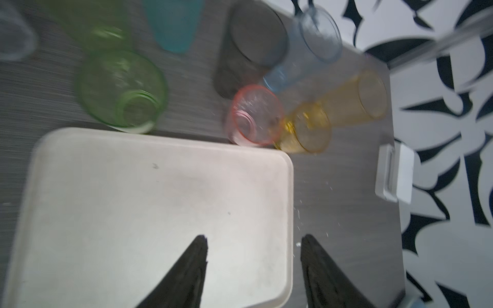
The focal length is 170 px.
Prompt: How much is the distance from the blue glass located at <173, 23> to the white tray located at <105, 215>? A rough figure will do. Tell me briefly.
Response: Estimated: 0.26 m.

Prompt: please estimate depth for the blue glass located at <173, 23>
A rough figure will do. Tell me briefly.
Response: Looks like 0.23 m.

